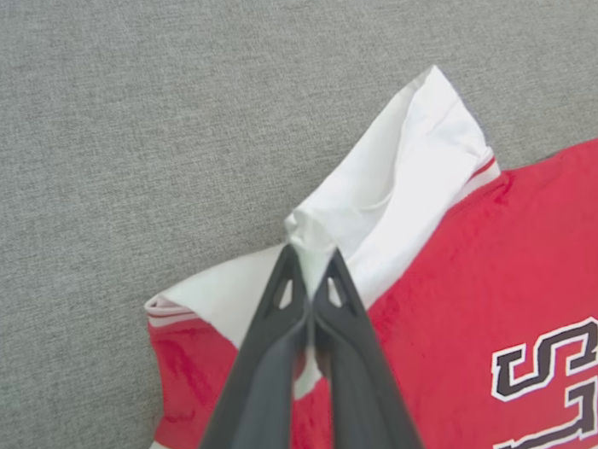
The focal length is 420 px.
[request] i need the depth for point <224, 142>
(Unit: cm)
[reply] ~19.8 cm
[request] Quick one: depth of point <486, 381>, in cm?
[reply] ~19.1 cm
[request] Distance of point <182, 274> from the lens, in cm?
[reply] ~17.8 cm
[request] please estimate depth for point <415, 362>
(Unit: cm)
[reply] ~18.5 cm
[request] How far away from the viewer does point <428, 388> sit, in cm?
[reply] ~18.4 cm
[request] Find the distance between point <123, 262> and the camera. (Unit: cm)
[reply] ~17.5 cm
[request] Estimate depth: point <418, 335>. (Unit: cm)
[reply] ~18.8 cm
